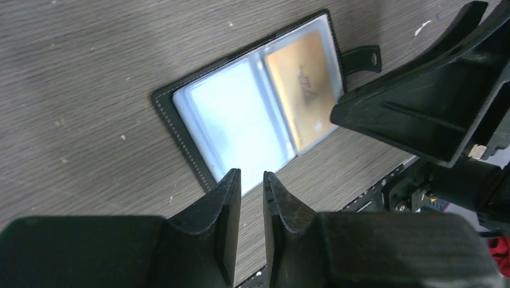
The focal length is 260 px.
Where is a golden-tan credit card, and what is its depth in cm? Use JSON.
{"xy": [296, 63], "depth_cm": 20.1}
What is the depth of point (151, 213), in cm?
19.3
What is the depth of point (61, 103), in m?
0.144
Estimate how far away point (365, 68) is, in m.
0.231
